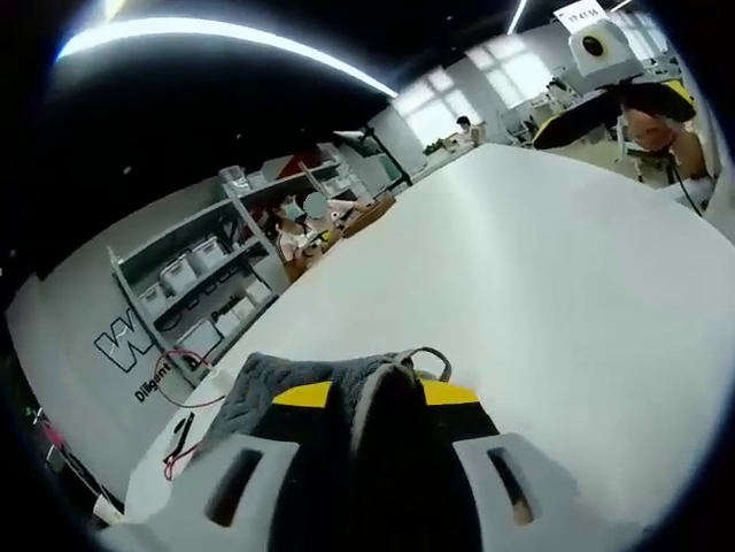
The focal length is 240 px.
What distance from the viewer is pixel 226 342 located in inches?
71.47

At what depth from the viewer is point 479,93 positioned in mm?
3867

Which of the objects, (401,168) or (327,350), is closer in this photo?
(327,350)

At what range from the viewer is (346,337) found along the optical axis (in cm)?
29.7

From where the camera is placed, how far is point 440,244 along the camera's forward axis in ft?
1.222

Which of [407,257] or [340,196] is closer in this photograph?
[407,257]

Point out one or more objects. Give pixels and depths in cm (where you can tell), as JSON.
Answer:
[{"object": "table", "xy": [551, 288], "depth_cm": 14.4}, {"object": "red cable", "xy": [170, 465]}]

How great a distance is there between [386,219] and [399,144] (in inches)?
202.00

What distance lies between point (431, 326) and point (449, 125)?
5.823m

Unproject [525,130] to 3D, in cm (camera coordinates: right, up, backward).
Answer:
(326.1, 308.4, -372.0)

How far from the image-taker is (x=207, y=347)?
1739 mm

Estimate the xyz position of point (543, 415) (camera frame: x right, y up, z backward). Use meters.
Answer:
(0.083, -0.067, -0.081)

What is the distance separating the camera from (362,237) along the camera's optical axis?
1013mm

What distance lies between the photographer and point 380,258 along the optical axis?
1.712 feet

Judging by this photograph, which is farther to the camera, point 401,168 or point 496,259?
point 401,168

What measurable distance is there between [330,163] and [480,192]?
4192 mm

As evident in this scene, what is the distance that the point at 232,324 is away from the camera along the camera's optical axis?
1.936 m

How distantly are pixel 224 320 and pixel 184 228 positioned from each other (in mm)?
993
